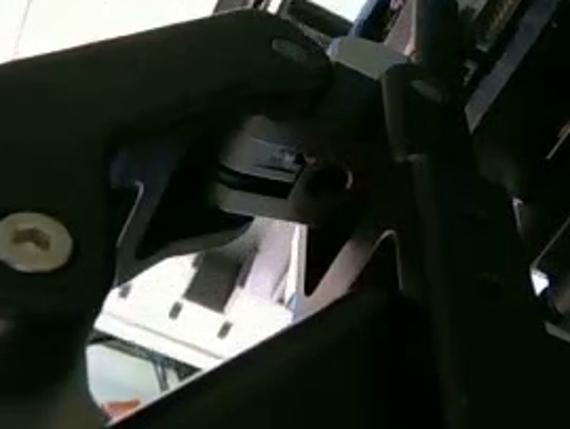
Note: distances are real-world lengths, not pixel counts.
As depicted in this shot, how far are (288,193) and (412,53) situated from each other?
0.120 ft

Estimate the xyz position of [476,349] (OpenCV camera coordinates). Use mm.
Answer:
(17, 12, 74)

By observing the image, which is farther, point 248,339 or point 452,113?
point 248,339

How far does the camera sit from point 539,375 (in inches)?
2.91

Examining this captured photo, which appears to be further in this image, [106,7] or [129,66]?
[106,7]

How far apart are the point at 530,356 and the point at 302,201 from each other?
44mm

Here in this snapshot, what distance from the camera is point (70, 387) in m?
0.076

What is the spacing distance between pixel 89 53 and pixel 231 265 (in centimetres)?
52.2

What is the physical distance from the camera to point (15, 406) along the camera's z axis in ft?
0.240

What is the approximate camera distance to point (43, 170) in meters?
0.080

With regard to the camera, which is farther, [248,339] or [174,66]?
[248,339]

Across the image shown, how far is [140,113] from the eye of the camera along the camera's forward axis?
9.1 cm

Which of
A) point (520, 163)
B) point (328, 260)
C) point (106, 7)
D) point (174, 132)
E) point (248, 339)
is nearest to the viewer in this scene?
point (174, 132)

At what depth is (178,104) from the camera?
0.308 feet

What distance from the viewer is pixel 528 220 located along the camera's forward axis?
133mm

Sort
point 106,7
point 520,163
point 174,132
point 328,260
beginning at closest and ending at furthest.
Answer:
point 174,132 → point 328,260 → point 520,163 → point 106,7

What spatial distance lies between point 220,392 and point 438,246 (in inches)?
1.02

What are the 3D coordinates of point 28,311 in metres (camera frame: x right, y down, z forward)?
(-0.019, 0.007, 0.069)

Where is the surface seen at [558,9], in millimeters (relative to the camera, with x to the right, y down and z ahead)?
(42, -31, 122)

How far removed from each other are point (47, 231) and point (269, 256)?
0.533 m

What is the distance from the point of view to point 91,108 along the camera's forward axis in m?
0.089

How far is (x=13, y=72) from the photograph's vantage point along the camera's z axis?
8.9 centimetres
